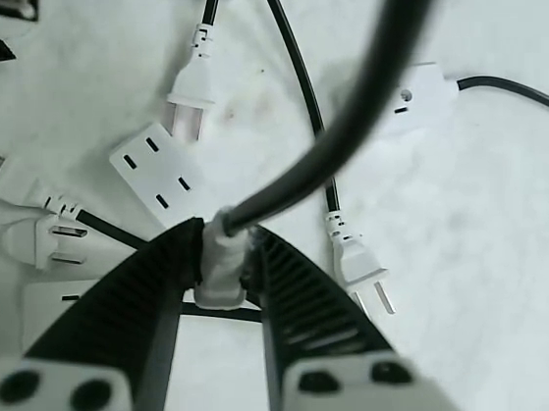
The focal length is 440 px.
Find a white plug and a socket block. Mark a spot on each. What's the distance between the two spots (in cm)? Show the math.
White plug: at (221, 273), depth ≈ 12.4 cm
Socket block: at (433, 100), depth ≈ 20.7 cm
Gap across the image ≈ 11.4 cm
Depth gap = 20.7 − 12.4 = 8.3 cm
Distance = √(gap across the image² + depth gap²) = √(11.4² + 8.3²) = 14.1 cm
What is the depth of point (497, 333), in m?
0.216
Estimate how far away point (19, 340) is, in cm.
19.3
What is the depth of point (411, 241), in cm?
21.8
